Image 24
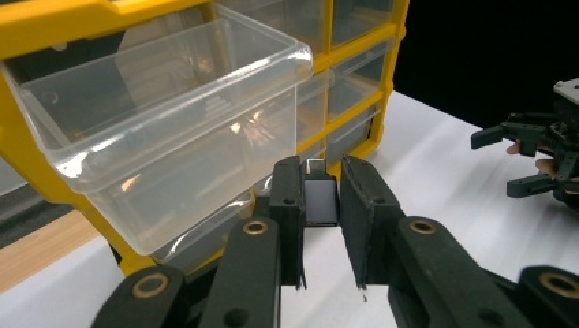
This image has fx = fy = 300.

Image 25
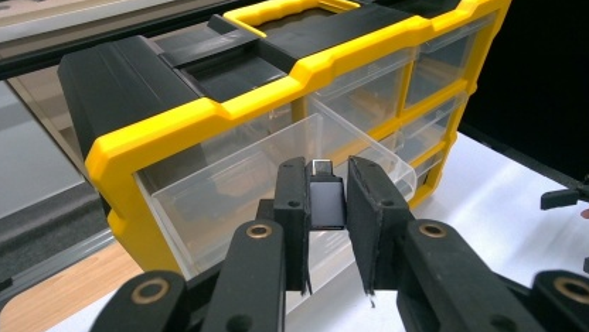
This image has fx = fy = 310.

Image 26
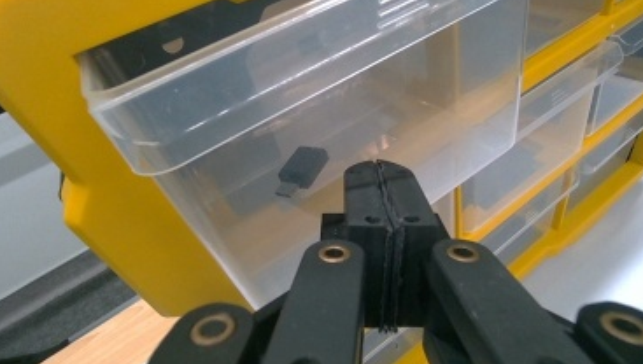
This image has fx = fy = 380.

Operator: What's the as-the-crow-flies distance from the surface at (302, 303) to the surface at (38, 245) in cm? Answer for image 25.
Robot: 136.5 centimetres
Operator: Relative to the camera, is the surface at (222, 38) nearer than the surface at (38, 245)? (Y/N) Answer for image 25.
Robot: Y
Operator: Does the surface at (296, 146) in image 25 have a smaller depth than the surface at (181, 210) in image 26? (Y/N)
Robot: N
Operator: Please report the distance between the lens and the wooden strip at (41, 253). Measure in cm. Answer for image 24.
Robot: 41.8 centimetres
